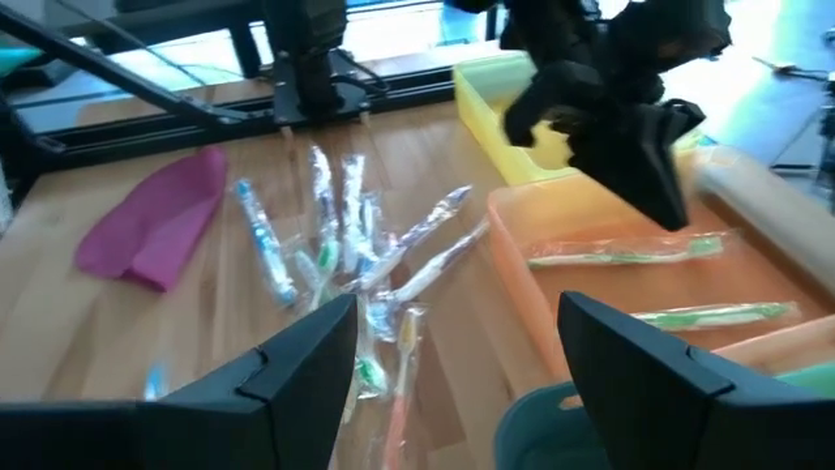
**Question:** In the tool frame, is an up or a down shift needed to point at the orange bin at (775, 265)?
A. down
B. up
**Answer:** A

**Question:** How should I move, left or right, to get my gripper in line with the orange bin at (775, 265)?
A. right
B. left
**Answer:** A

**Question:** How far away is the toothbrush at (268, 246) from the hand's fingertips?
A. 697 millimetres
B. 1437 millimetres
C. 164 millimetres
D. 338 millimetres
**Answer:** D

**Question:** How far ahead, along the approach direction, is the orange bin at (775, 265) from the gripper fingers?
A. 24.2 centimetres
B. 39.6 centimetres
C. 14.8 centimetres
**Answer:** A

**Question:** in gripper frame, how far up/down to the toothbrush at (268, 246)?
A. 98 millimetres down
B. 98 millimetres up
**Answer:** A

